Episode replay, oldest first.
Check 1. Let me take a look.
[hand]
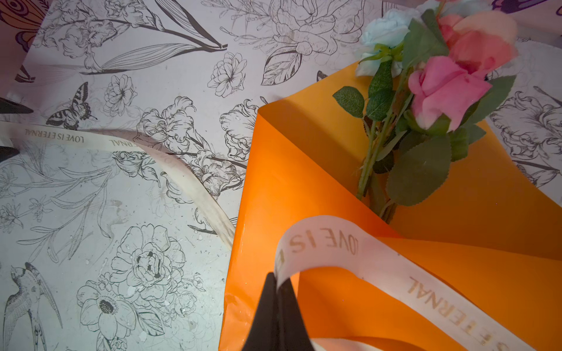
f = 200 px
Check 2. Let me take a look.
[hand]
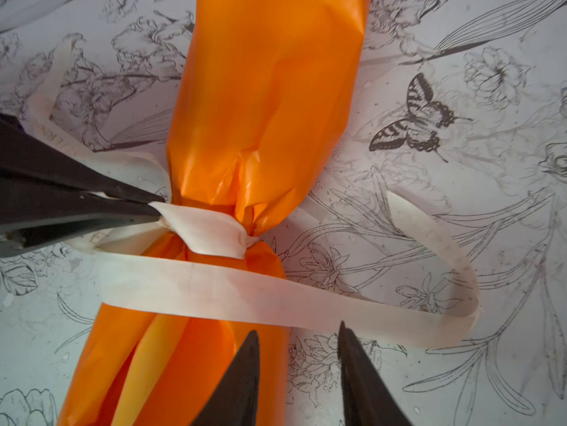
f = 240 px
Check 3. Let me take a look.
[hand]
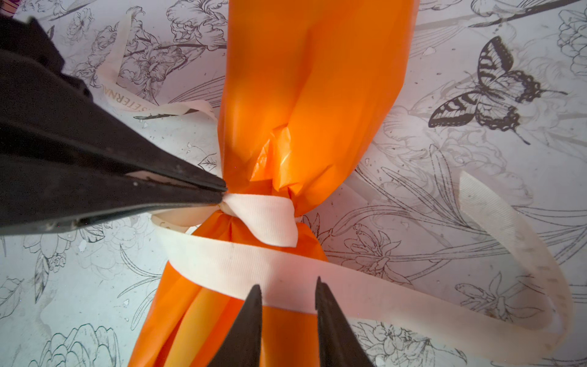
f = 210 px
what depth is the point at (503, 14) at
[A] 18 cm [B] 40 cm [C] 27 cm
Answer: A
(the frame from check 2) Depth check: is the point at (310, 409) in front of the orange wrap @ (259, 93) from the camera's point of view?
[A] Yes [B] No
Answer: B
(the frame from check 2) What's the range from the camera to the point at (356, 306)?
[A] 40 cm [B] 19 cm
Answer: B
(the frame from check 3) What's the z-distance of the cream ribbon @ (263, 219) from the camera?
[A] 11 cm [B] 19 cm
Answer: A
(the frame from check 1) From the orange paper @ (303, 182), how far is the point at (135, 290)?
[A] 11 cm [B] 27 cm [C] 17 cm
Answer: B
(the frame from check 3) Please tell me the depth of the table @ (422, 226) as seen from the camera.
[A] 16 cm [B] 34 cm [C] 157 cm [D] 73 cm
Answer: A
